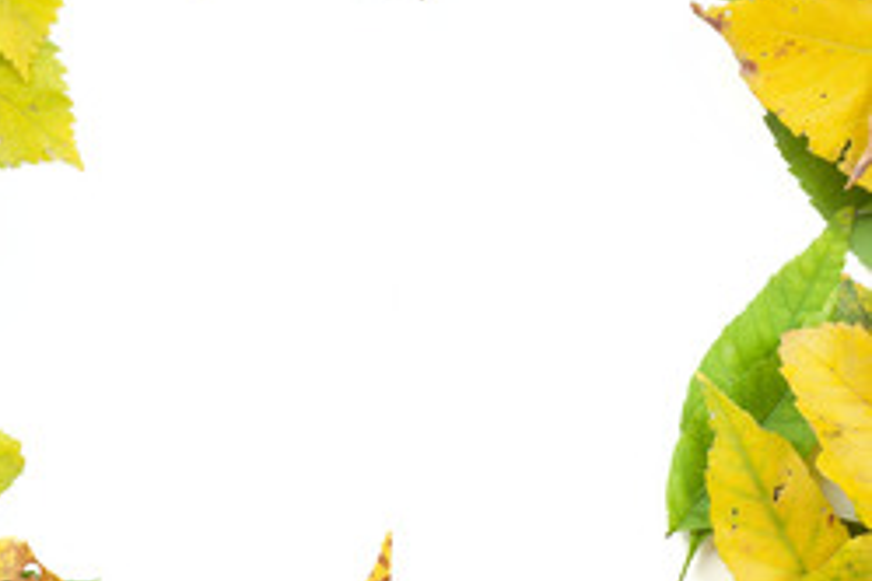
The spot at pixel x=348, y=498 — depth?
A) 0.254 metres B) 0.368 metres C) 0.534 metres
C
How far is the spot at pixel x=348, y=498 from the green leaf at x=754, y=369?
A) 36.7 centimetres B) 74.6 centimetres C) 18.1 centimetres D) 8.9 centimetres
D
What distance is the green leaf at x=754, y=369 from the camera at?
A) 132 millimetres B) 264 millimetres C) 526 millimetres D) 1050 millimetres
C
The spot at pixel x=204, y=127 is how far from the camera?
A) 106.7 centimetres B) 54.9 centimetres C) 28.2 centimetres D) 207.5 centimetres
B
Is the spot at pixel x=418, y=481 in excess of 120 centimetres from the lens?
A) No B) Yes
A
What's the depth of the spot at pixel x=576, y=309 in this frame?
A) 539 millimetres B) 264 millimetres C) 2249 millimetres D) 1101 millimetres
A
